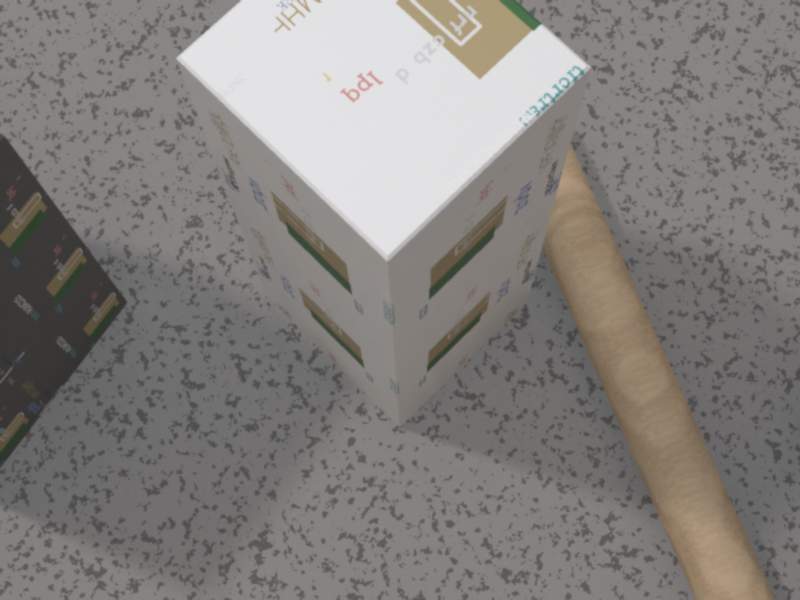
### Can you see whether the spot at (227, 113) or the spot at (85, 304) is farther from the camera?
The spot at (85, 304).

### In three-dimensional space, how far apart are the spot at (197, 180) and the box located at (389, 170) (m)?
0.230 metres.

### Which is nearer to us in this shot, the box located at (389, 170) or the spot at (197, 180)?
The box located at (389, 170).

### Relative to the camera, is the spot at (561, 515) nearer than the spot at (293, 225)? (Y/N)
N.

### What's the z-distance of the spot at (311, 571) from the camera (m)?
0.500 metres.

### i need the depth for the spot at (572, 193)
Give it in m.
0.508 metres.

